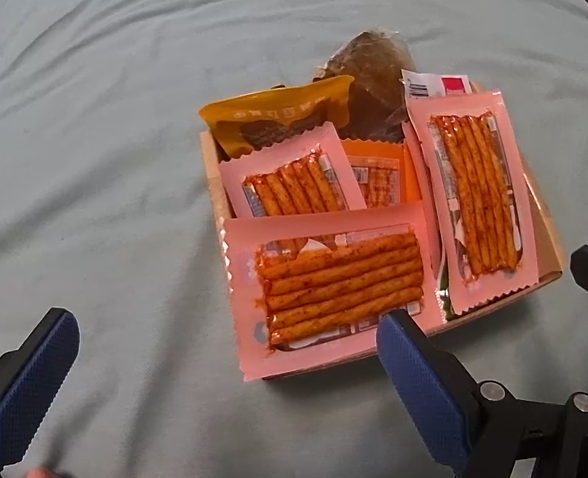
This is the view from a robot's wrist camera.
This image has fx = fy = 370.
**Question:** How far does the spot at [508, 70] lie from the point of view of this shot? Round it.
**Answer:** 30 cm

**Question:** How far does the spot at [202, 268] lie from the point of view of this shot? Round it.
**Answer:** 23 cm

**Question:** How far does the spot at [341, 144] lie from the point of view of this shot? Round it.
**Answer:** 19 cm

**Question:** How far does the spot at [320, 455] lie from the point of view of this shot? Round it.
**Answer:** 18 cm

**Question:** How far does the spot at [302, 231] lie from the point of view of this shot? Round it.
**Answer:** 17 cm

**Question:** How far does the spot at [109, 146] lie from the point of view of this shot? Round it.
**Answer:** 27 cm

